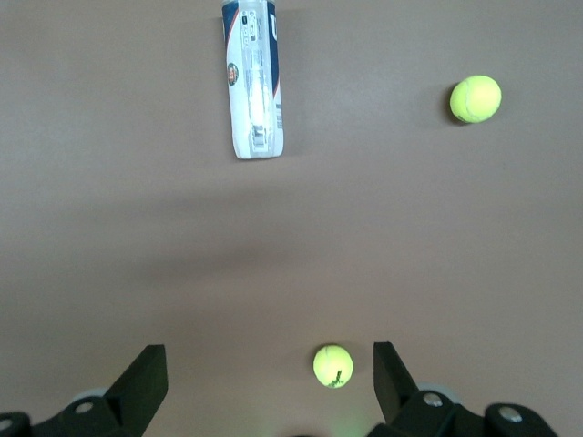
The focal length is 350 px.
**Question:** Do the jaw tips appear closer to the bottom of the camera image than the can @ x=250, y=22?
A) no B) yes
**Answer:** B) yes

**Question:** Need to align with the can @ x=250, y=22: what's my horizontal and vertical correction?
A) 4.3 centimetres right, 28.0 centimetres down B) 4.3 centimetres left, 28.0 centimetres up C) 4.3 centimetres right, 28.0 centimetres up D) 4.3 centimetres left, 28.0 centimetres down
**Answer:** B) 4.3 centimetres left, 28.0 centimetres up

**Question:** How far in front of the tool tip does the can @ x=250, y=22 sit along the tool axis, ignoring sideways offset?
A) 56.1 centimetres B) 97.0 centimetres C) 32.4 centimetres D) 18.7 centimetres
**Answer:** C) 32.4 centimetres

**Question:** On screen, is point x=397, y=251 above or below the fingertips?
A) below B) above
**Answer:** B) above

